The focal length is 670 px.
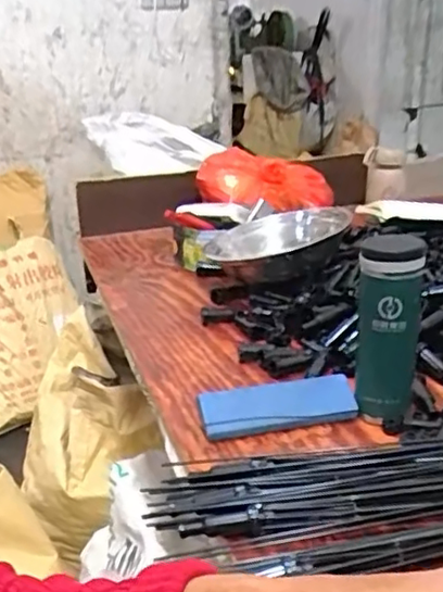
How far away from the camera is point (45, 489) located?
4.322 ft

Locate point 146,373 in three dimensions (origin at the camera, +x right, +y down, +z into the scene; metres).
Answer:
(-0.095, 0.098, 0.840)

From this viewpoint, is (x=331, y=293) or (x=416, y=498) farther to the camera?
(x=331, y=293)

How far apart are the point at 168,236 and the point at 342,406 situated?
0.790m

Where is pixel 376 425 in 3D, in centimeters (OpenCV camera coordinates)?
(16.1, 13.5, 68.4)

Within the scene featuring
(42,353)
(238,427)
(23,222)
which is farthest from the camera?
(23,222)

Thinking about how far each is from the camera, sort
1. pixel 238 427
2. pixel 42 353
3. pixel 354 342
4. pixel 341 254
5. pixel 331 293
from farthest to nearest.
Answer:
pixel 42 353 → pixel 341 254 → pixel 331 293 → pixel 354 342 → pixel 238 427

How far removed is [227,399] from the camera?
2.317 feet

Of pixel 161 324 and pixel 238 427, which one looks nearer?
pixel 238 427

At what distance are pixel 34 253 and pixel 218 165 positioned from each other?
1286 millimetres

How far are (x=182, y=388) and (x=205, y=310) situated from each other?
0.768ft

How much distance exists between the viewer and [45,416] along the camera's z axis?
142.1 cm

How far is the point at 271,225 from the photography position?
1.158 m

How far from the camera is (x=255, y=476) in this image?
57.0 cm

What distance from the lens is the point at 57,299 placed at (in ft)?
8.259

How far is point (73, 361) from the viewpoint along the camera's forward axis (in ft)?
4.834

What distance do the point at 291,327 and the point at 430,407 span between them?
0.242 meters

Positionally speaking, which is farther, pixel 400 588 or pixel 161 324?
pixel 161 324

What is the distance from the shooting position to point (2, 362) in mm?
2344

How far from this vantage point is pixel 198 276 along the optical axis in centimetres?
119.8

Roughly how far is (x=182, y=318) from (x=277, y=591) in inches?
30.05

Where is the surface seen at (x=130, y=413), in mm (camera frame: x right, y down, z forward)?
(-178, 231, 1298)

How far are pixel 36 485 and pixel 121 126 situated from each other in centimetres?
157.3
